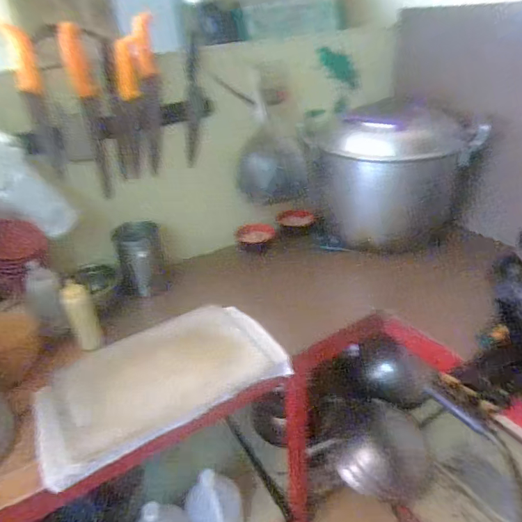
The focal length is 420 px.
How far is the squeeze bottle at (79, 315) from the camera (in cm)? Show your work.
Opposite edges: (68, 279), (95, 350)
Real size across the line of sight ≈ 16.5 cm
Size in the image = √((95 - 68)² + (350 - 279)²) = 76 px
Depth = focal length × real size / size in the image = 420 × 16.5 / 76 = 91.2 cm
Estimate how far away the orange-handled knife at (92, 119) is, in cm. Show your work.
Opposite edges: (59, 23), (111, 196)
Real size across the line of sight ≈ 39.8 cm
Size in the image = √((111 - 59)² + (196 - 23)²) = 181 px
Depth = focal length × real size / size in the image = 420 × 39.8 / 181 = 92.4 cm
